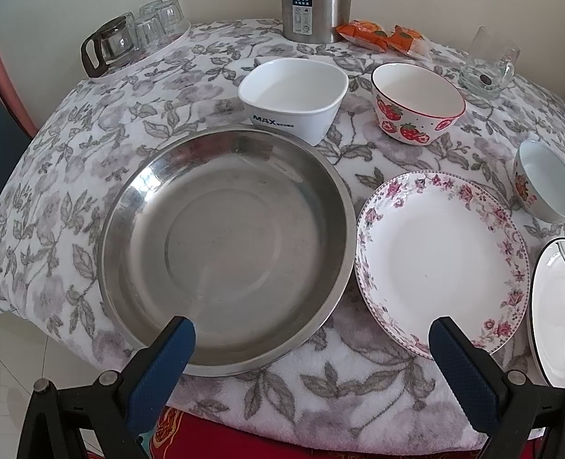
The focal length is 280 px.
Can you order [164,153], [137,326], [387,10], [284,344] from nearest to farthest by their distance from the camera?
[284,344] < [137,326] < [164,153] < [387,10]

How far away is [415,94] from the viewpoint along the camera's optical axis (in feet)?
1.005

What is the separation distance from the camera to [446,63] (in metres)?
0.391

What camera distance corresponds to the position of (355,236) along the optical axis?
207mm

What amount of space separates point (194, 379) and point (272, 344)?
78 millimetres

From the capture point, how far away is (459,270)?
0.214 metres

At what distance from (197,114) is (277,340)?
0.300 meters

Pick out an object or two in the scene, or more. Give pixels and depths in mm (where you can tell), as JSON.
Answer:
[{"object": "pale blue bowl", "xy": [546, 187]}, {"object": "strawberry bowl", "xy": [418, 104], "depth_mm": 315}, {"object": "white square bowl", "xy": [294, 101], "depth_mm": 332}, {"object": "rose-rimmed plate", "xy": [440, 254], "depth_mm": 224}, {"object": "steel basin", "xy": [226, 259], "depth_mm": 243}]

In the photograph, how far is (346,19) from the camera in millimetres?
392

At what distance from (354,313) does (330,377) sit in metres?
0.055

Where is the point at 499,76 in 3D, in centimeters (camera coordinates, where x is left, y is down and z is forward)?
(-33.6, -25.2, 28.7)

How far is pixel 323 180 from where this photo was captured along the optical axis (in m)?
0.242

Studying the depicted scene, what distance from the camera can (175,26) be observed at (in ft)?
1.535

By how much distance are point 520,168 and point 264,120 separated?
281mm

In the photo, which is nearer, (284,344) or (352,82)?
(284,344)

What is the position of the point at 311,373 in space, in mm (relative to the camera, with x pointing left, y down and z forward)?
(-21, 111, 192)

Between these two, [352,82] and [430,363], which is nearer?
[430,363]

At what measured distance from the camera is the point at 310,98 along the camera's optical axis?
0.322m
